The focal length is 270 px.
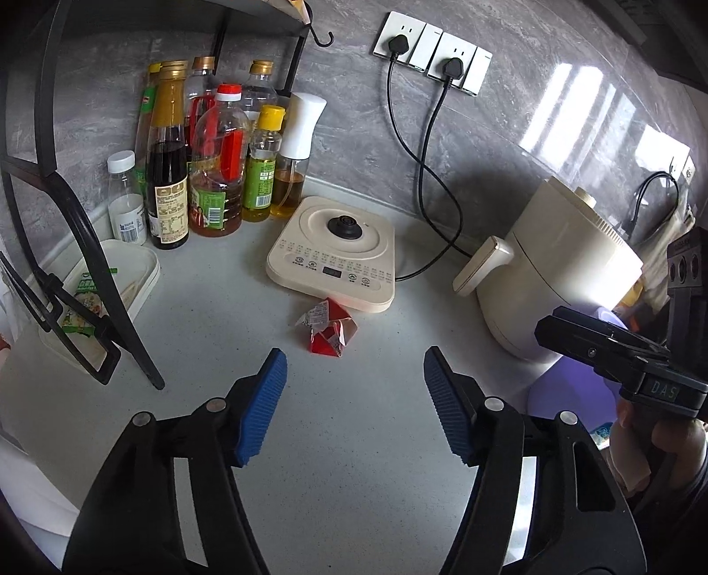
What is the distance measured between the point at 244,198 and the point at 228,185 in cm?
6.8

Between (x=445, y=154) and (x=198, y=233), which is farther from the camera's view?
(x=445, y=154)

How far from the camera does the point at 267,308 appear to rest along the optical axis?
0.31 metres

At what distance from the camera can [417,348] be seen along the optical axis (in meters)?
0.34

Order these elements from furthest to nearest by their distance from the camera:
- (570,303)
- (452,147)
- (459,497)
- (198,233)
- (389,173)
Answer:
1. (389,173)
2. (452,147)
3. (198,233)
4. (570,303)
5. (459,497)

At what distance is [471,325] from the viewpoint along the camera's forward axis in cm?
40.4

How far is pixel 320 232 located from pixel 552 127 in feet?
1.52

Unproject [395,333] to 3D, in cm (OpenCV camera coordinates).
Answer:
(5.5, 6.4, 34.7)

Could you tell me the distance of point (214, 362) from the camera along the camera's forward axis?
0.791 ft

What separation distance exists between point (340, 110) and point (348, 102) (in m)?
0.02

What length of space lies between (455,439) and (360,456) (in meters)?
0.19

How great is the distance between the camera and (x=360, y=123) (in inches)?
15.76

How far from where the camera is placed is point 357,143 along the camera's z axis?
16.81 inches

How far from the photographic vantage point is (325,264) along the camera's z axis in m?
0.36

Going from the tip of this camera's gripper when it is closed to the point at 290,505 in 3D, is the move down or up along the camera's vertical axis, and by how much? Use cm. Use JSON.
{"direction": "down", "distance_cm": 15.2}

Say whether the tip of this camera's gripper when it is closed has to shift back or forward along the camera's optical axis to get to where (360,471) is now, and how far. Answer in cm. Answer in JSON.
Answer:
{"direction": "forward", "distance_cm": 7.9}

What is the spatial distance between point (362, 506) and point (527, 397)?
29.5 centimetres

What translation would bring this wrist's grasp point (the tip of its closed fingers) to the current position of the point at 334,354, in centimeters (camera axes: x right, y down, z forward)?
(-2.1, 4.3, 16.3)

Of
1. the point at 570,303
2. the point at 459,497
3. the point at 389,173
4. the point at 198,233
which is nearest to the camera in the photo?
the point at 459,497

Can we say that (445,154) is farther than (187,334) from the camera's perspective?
Yes

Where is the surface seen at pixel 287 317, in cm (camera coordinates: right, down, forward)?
(-7.7, 3.9, 31.2)

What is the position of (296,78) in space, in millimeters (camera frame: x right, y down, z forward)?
(-96, -344, 355)

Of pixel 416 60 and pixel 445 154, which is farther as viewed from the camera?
pixel 445 154

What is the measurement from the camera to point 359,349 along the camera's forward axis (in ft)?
1.02

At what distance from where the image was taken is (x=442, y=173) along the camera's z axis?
43.9 centimetres

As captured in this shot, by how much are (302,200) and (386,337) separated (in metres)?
0.30

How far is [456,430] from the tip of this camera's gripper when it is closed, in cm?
6.7
